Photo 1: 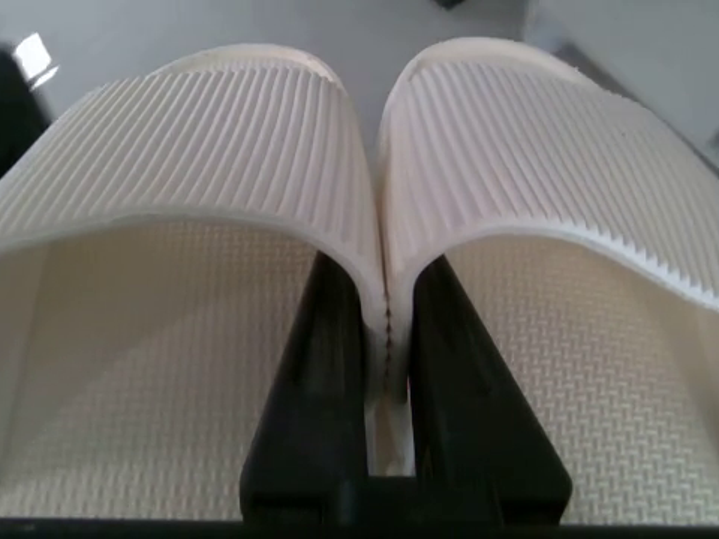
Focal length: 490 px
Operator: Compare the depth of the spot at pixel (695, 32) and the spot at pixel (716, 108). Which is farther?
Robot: spot at pixel (716, 108)
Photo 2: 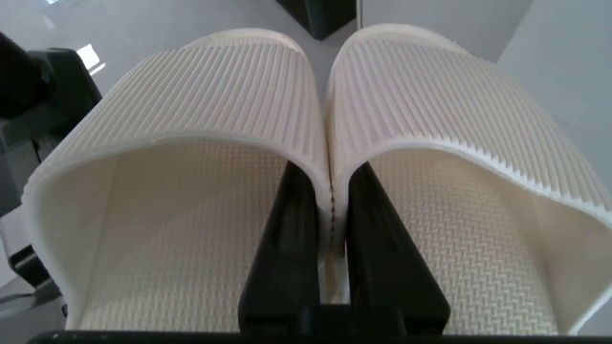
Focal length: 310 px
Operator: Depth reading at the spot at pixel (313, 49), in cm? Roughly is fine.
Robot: 89
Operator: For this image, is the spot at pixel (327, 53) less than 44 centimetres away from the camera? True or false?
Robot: false
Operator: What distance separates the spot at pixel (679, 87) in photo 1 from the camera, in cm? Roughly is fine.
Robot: 50
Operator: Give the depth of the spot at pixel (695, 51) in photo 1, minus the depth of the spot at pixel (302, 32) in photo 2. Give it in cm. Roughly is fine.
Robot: -44
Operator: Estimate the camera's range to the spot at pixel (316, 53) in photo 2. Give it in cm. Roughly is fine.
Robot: 89
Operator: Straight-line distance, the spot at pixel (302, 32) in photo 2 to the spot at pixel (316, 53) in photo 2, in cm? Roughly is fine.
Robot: 7
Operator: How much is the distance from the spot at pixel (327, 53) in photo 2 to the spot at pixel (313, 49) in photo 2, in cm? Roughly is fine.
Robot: 4
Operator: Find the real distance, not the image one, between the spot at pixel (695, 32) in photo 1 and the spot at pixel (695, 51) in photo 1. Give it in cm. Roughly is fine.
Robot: 2
